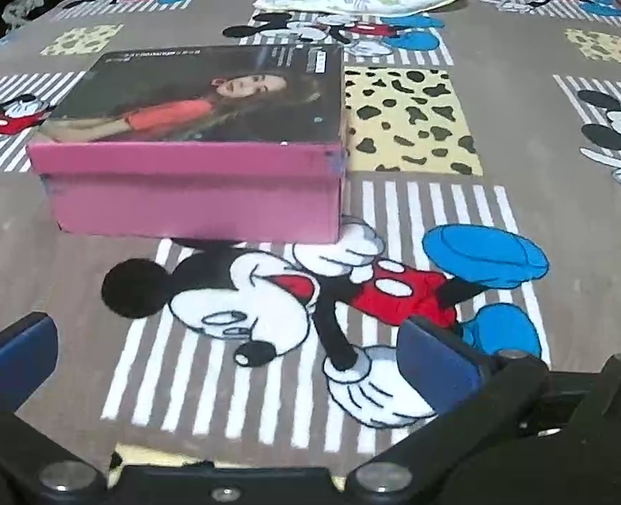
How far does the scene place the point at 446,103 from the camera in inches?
25.70

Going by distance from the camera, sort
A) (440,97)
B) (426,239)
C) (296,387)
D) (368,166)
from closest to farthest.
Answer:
(296,387)
(426,239)
(368,166)
(440,97)

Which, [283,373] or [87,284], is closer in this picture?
[283,373]

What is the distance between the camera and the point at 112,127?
16.99 inches

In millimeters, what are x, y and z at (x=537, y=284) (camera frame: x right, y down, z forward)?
(200, 31, 437)

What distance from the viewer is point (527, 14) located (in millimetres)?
910

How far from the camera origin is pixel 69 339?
395mm

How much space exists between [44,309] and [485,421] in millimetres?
425

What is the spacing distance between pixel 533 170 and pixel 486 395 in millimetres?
533

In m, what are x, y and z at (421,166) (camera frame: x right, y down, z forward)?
(0.119, -0.089, 0.557)

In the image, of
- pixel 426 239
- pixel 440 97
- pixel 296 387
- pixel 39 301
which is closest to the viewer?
pixel 296 387

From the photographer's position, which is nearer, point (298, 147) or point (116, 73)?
point (298, 147)

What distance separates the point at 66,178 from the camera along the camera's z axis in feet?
1.434

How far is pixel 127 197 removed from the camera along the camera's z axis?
44.9cm

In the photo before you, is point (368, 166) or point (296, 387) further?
point (368, 166)

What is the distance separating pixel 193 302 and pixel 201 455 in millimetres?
135

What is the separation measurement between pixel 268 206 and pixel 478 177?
9.37 inches

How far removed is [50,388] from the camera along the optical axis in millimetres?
362

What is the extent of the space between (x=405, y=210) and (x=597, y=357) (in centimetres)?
22.9

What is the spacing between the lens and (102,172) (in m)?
0.432

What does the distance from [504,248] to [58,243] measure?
421 millimetres

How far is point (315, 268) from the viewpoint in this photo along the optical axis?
0.455 m

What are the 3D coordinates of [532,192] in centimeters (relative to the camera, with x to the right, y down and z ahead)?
(23.6, -5.7, 52.6)
